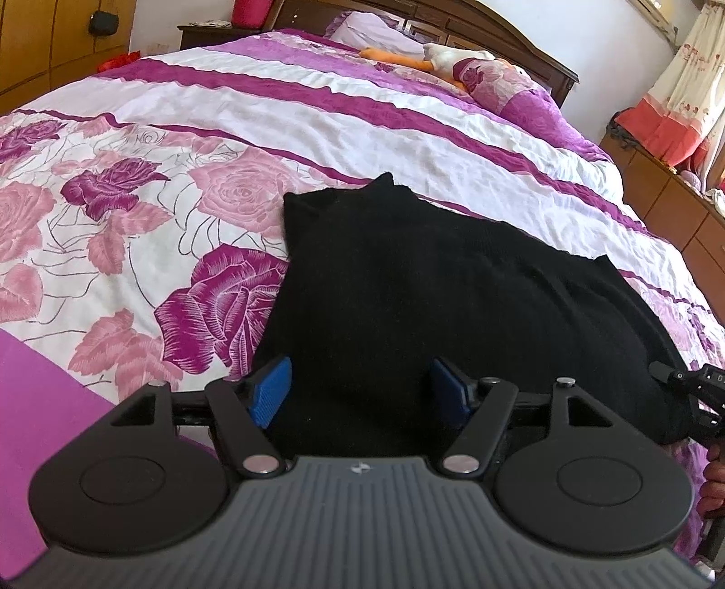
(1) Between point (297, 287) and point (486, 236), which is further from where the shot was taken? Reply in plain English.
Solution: Out of point (486, 236) and point (297, 287), the one further from the camera is point (486, 236).
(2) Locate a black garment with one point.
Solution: (431, 294)
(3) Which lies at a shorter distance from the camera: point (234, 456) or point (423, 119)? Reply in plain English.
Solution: Of point (234, 456) and point (423, 119), the one in front from the camera's view is point (234, 456).
